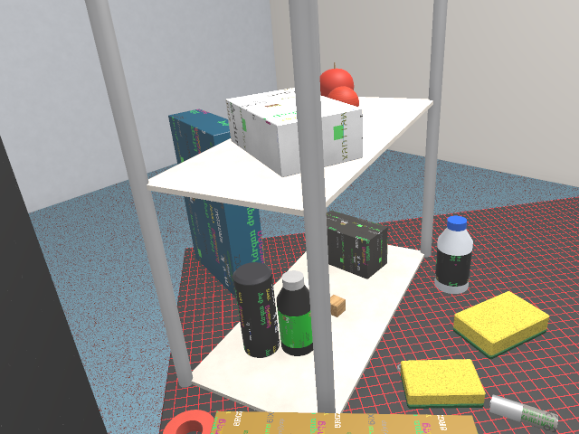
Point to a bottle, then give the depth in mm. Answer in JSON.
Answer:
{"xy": [453, 257], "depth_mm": 750}

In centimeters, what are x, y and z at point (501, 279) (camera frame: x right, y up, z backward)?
(36.7, -10.9, -80.5)

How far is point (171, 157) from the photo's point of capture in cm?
412.6

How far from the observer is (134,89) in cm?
372.2

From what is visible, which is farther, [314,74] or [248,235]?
[248,235]

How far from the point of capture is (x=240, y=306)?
636 millimetres

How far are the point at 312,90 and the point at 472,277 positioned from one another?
23.10 inches

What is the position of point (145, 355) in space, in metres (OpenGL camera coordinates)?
(-0.602, -0.579, -1.938)

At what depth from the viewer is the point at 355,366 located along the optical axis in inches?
25.22

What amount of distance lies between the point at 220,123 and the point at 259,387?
1.318ft

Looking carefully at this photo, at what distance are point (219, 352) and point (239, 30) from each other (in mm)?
4083

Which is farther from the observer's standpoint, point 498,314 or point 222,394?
point 498,314

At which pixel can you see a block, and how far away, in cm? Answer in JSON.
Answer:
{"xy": [336, 306], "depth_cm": 72.8}

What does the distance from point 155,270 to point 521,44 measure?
10.487 ft

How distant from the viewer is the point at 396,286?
31.56 inches

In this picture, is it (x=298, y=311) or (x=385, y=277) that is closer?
(x=298, y=311)

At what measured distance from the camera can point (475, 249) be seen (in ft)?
2.957

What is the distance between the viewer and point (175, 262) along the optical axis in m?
2.603

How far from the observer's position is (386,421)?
0.493m
